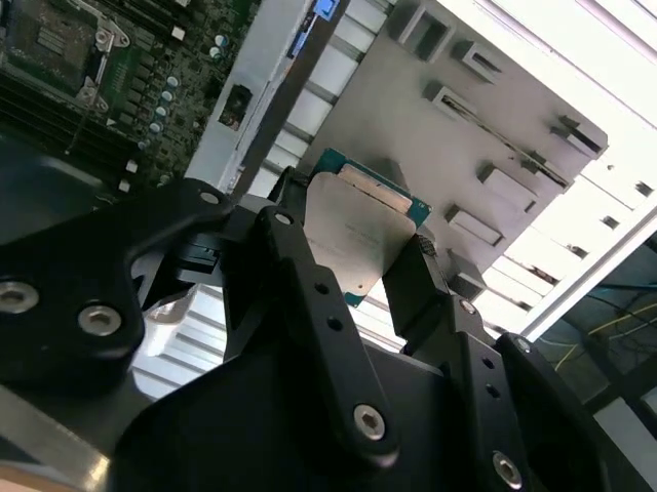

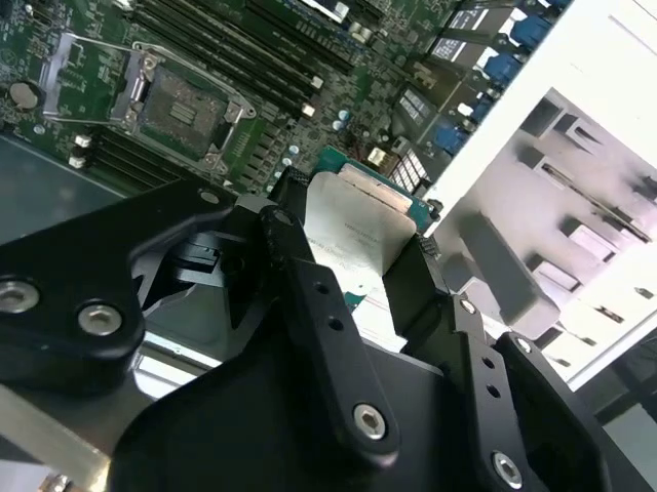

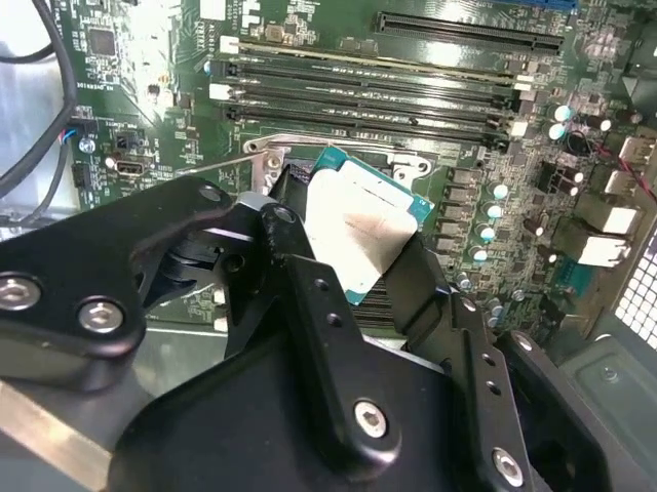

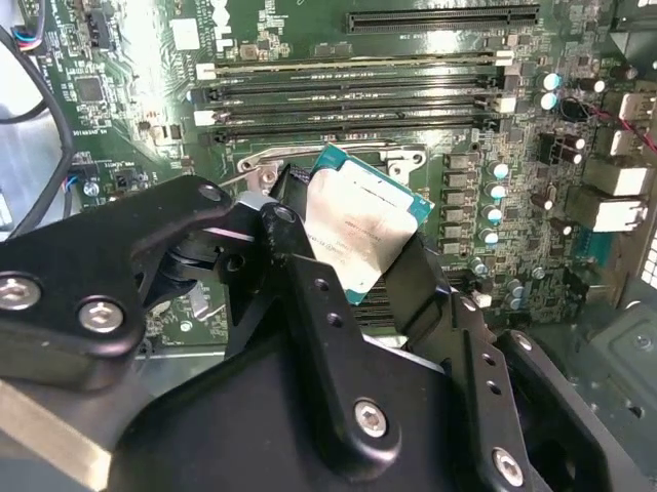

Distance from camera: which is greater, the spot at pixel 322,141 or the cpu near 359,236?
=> the spot at pixel 322,141
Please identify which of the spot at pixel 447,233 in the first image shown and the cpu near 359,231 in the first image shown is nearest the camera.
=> the cpu near 359,231 in the first image shown
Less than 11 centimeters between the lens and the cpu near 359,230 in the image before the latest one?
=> no
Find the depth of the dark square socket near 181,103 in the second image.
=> 32.4 centimeters
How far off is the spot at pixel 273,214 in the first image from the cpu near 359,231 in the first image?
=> 4.5 centimeters
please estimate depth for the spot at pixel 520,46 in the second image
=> 20.2 centimeters
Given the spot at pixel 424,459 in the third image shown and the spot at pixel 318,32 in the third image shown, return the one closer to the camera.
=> the spot at pixel 424,459 in the third image shown
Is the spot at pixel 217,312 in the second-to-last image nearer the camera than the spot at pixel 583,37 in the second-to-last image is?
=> no
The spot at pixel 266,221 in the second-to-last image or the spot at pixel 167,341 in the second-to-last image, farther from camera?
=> the spot at pixel 167,341 in the second-to-last image
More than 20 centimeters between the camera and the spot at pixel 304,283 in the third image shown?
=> no
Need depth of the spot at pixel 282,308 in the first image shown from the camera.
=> 8.9 centimeters
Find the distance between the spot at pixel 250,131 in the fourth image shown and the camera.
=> 21.5 centimeters
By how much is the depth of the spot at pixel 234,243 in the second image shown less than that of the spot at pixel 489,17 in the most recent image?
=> 8.8 centimeters
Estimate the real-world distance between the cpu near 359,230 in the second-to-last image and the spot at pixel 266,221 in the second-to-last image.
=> 4.8 centimeters
